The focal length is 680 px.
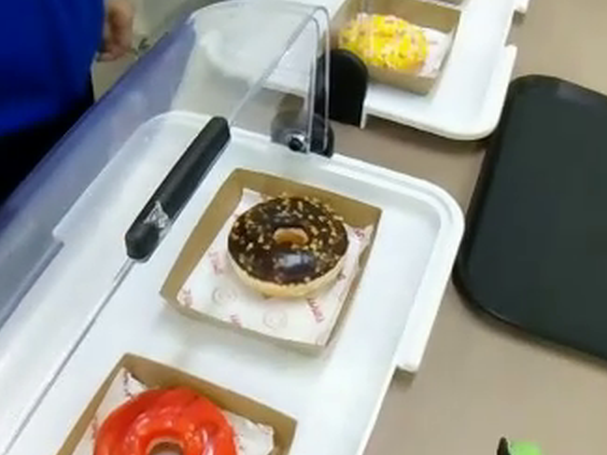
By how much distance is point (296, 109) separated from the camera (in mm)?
568

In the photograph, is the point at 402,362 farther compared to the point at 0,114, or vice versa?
the point at 0,114

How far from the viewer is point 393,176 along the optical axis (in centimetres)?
58.2

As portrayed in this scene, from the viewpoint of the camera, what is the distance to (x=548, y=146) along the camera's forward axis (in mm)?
658

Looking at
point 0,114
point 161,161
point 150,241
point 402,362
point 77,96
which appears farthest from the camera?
point 77,96

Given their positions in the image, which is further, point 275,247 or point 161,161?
point 275,247

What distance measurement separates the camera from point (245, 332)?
0.488 meters

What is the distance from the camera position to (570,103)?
0.710 m

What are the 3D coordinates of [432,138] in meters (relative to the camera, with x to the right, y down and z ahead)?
(0.127, -0.087, 0.654)

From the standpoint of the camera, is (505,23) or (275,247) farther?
(505,23)

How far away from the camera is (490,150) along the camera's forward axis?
0.641 meters

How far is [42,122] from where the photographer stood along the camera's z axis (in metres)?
0.707

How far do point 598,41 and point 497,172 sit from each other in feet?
1.073

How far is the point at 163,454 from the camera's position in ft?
1.373

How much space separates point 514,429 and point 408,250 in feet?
0.561

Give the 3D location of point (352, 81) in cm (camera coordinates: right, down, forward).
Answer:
(4.6, -13.7, 62.3)

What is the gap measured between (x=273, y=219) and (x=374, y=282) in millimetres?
94

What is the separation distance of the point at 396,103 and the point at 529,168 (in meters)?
0.148

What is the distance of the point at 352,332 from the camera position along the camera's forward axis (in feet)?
1.643

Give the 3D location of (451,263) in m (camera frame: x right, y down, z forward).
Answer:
(0.117, 0.028, 0.527)

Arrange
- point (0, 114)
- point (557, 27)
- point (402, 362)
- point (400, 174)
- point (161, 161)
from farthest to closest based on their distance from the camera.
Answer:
1. point (557, 27)
2. point (0, 114)
3. point (400, 174)
4. point (402, 362)
5. point (161, 161)

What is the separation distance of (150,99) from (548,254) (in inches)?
14.42

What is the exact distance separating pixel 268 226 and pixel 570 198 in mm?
297
